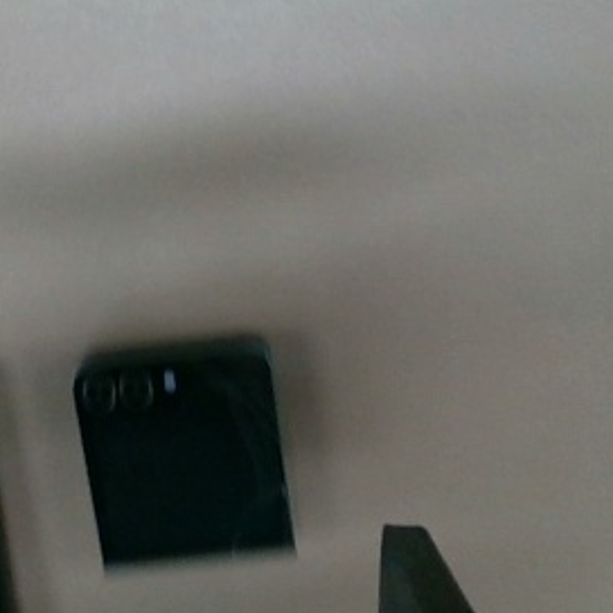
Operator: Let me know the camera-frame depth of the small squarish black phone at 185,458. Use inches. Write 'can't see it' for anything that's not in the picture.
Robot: The camera is separated from the small squarish black phone at 185,458 by 12.3 inches.
